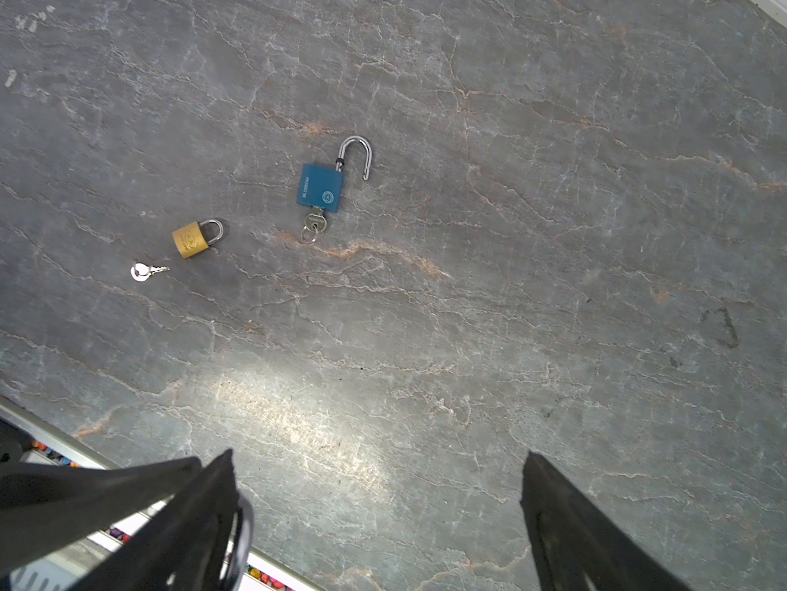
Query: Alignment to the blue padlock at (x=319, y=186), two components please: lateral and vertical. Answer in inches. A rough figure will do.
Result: Left 2in / up 1in
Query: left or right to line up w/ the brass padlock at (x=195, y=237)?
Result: Left
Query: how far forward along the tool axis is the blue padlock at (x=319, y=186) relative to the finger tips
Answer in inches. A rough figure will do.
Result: 10in
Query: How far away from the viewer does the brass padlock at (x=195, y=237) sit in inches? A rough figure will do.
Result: 12in
